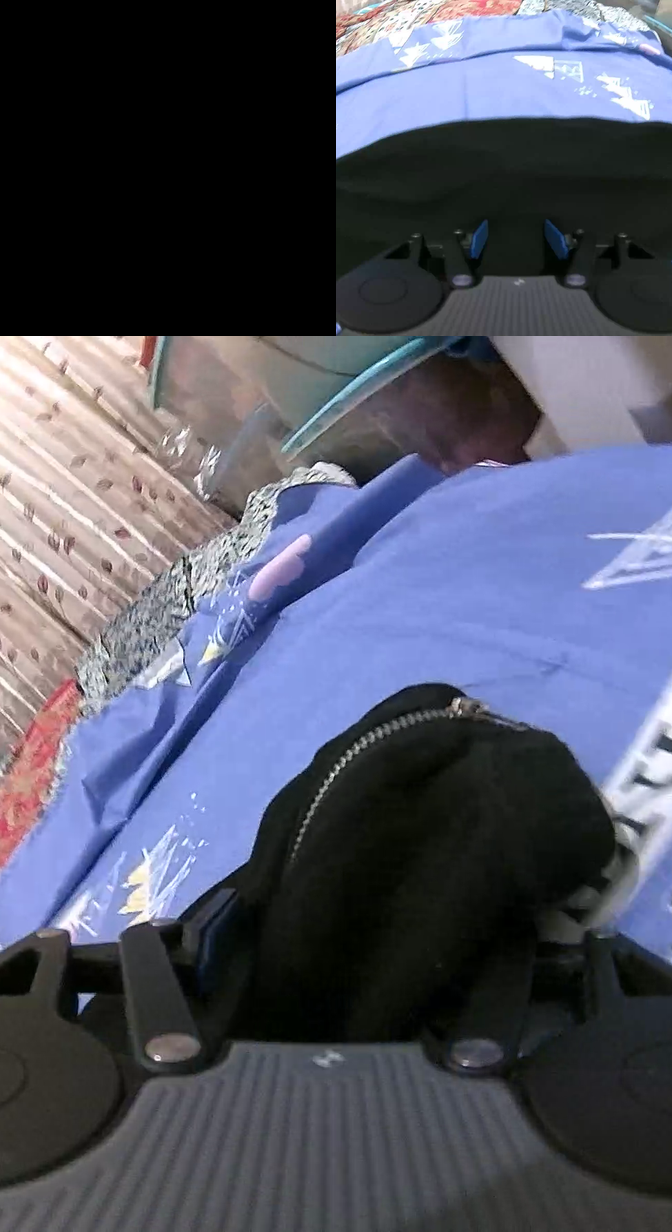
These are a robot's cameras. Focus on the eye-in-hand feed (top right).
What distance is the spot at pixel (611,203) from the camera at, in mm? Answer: Somewhere near 153 millimeters.
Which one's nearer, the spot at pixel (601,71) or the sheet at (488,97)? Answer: That's the sheet at (488,97).
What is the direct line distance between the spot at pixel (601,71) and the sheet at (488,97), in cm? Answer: Around 25 centimeters.
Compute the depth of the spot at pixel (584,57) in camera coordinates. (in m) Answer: Approximately 0.37 meters.
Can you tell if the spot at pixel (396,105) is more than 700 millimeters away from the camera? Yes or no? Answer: no
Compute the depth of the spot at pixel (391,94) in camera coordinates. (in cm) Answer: 30 centimeters from the camera.
